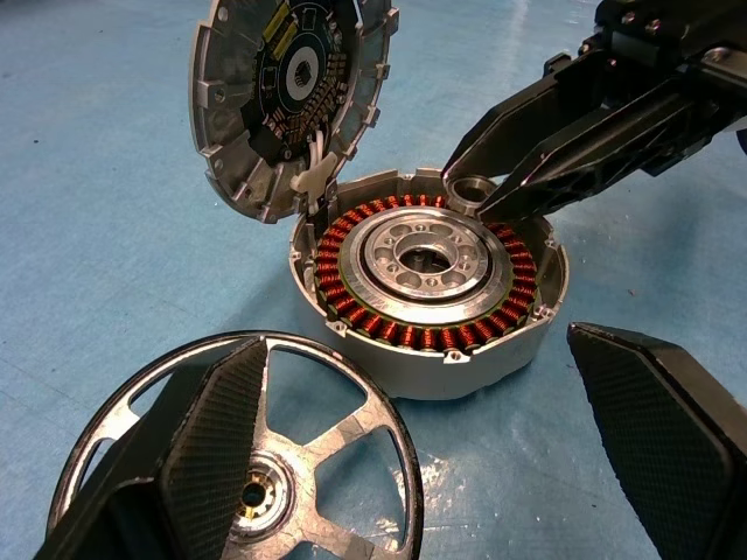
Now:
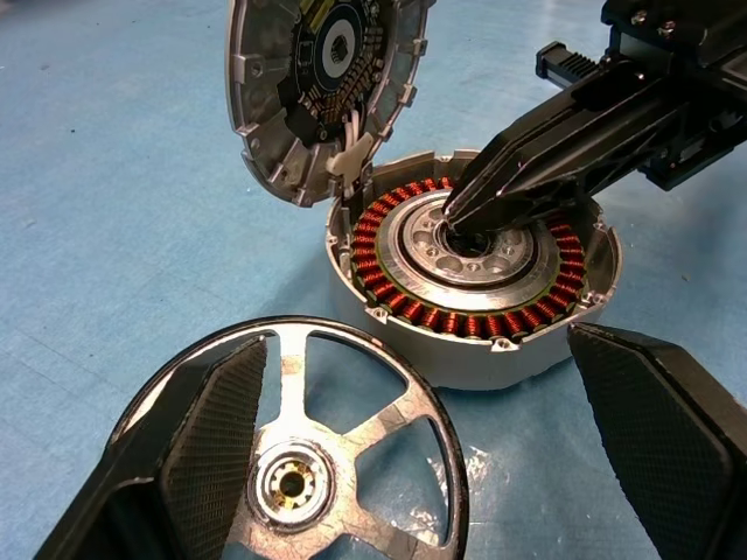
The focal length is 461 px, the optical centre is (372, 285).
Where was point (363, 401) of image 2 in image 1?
[324, 413]
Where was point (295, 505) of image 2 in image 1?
[256, 515]
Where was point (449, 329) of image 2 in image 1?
[406, 342]
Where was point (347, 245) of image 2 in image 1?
[311, 260]
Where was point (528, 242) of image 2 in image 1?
[483, 257]
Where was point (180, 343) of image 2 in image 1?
[145, 357]
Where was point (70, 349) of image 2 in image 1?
[31, 364]
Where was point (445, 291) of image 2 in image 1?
[403, 305]
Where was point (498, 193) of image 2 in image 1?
moved
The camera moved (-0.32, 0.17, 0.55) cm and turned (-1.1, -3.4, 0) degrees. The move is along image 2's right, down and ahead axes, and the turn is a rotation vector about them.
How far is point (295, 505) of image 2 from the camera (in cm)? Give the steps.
Same point in image 1: (256, 515)
Lens distortion: small
With the camera's turn undone = (256, 515) rotated by (1.1, 3.4, 0) degrees = (286, 501)
Parallax in x = 286 - 295 = -9 px, too small to triangulate
Depth by eye ~ 9.4 cm
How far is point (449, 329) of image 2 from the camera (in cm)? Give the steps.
Same point in image 1: (406, 342)
Lens distortion: small
With the camera's turn undone = (406, 342) rotated by (1.1, 3.4, 0) degrees = (434, 333)
Parallax in x = 434 - 449 = -15 px
Pixels from centre = 434 - 372 = 62 px
Depth = (focal length * move right - pixels from centre * move ahead) / parallax = (461 * (-0.32) - 62 * 0.55) / (-15) = (-147.52 - 34.1) / (-15) = -181.62 / (-15) = 12.1 cm
